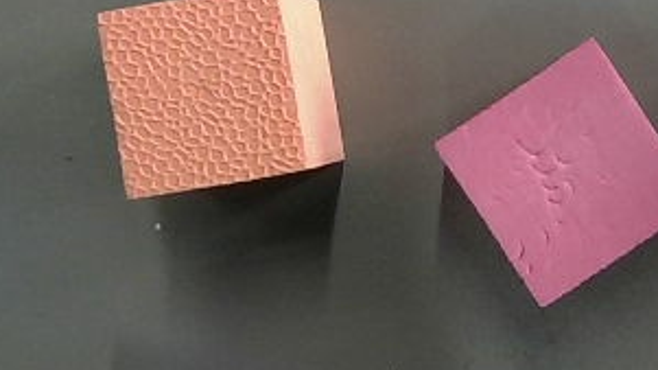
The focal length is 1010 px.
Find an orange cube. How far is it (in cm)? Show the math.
Pixel: (224, 99)
Edges: (111, 106), (329, 69)
Size in the image = sqrt((329 - 111)^2 + (106 - 69)^2) = 221 px
True size ≈ 7.5 cm
Depth = focal length * true size / size in the image = 1010 * 7.5 / 221 = 34.3 cm
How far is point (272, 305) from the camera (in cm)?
38.0
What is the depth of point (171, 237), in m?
0.383
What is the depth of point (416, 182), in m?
0.374
